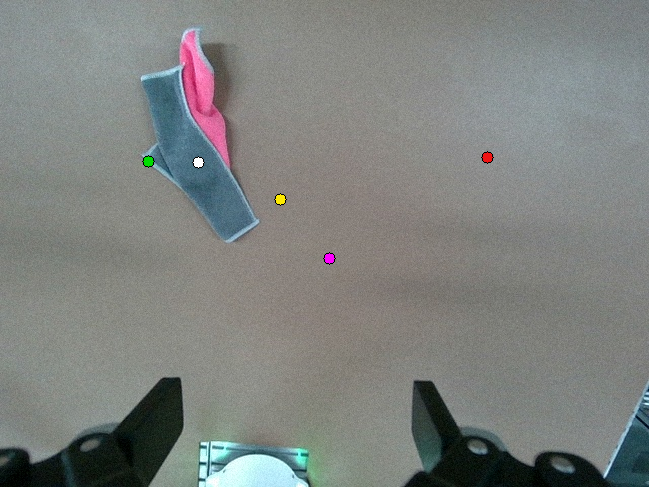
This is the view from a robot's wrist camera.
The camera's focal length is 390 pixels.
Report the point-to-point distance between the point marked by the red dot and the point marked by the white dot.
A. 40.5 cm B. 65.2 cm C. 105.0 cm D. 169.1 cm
A. 40.5 cm
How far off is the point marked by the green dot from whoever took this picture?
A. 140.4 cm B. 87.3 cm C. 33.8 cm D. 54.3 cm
D. 54.3 cm
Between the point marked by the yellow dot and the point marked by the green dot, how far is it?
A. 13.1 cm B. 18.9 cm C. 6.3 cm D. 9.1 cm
B. 18.9 cm
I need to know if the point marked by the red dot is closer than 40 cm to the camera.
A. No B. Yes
A. No
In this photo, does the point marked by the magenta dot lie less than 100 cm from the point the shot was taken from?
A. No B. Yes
B. Yes
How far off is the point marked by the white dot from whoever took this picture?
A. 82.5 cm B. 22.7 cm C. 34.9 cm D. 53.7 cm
D. 53.7 cm
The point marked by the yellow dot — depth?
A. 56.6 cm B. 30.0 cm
A. 56.6 cm
